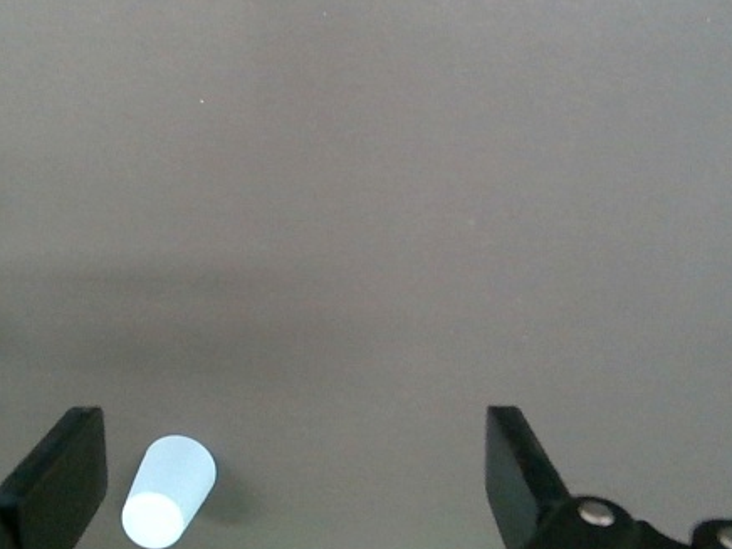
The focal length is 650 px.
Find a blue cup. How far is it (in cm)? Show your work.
Location: (170, 494)
Endpoints: (141, 546), (194, 441)
Size in pixels = sqrt((194 - 141)**2 + (546 - 441)**2) = 118 px
Actual size ~ 10.5 cm
Depth = focal length * actual size / size in pixels = 650 * 10.5 / 118 = 57.8 cm
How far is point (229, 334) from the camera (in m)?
0.630
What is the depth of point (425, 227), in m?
0.596
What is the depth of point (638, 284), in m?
0.592
